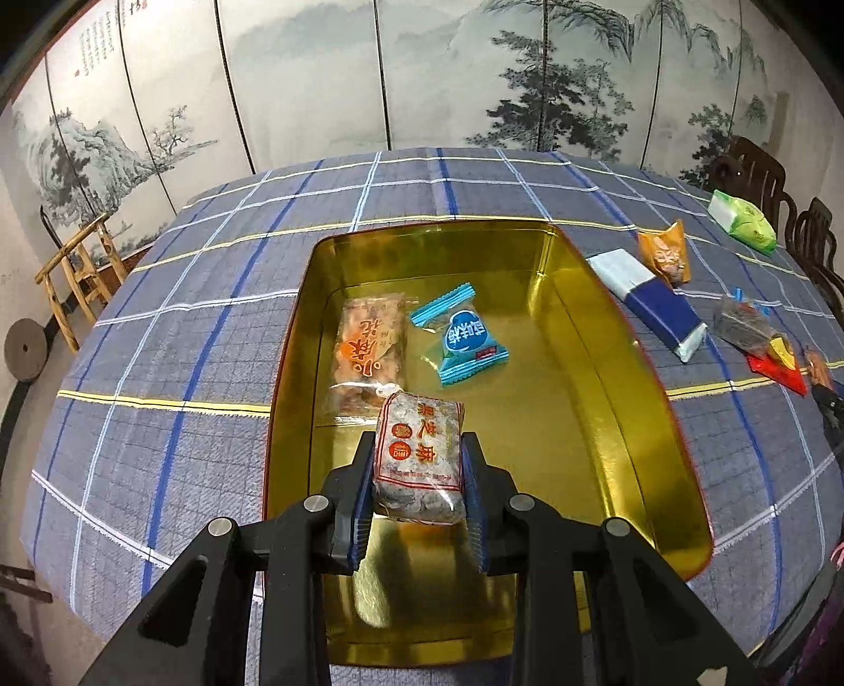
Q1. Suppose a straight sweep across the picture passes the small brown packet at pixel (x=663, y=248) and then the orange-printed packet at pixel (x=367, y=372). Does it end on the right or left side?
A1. left

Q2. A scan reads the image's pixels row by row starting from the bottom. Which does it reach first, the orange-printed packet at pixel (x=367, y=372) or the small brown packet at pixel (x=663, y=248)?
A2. the orange-printed packet

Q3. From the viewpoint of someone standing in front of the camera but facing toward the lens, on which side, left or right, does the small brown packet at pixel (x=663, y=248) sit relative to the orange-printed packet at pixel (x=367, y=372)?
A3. left

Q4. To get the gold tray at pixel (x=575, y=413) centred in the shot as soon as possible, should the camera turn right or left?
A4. right

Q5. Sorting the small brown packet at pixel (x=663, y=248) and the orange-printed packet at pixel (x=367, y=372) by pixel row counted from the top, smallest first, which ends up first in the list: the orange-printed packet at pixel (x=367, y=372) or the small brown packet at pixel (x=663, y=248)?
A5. the small brown packet

